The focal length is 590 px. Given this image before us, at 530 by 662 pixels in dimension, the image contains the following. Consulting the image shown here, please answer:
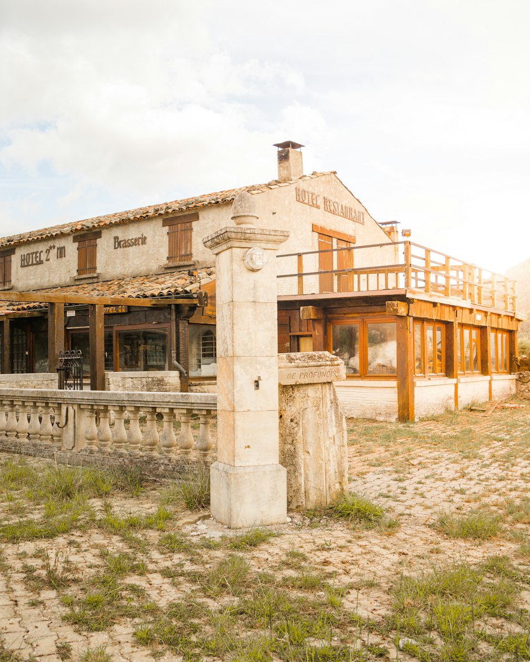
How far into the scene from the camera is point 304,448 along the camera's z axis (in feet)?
18.4

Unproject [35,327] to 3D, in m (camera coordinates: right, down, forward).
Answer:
(-7.64, -0.11, 19.77)

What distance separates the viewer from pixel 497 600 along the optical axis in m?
3.54

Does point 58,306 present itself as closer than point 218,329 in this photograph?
No

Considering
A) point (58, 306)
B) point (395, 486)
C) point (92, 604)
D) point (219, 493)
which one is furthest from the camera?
point (58, 306)

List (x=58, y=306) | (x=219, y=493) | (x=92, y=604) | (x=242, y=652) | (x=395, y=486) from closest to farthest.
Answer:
1. (x=242, y=652)
2. (x=92, y=604)
3. (x=219, y=493)
4. (x=395, y=486)
5. (x=58, y=306)

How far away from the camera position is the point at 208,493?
5.73 meters

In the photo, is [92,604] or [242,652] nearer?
[242,652]

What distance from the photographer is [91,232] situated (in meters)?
20.3

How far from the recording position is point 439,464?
8.94m

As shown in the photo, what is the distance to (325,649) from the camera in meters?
2.92

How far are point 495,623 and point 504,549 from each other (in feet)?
4.99

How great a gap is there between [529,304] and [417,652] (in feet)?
167

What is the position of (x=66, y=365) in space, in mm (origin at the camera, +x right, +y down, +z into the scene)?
(-3932, 678, 11748)

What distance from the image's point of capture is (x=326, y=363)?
571cm

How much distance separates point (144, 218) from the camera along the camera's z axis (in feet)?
61.7

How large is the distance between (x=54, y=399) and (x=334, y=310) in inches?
382

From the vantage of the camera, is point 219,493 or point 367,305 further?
point 367,305

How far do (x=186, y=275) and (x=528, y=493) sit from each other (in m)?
11.9

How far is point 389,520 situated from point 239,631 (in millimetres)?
2590

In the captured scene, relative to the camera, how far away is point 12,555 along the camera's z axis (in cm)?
433

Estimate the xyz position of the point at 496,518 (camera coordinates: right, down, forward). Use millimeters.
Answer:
(2104, 1704, 5429)

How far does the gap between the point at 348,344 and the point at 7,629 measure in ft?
44.2
